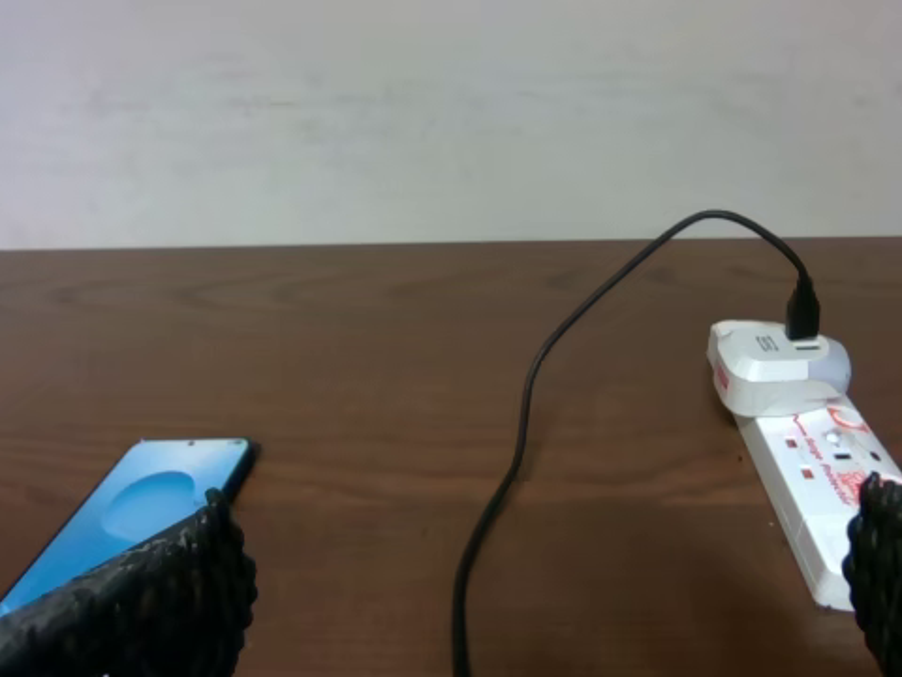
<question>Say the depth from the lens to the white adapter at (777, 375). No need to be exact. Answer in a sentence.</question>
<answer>It's about 33 cm away.</answer>
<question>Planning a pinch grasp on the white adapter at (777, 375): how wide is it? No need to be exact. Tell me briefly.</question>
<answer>Around 7 cm across.</answer>
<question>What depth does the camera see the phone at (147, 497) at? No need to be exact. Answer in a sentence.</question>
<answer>It's about 32 cm away.</answer>
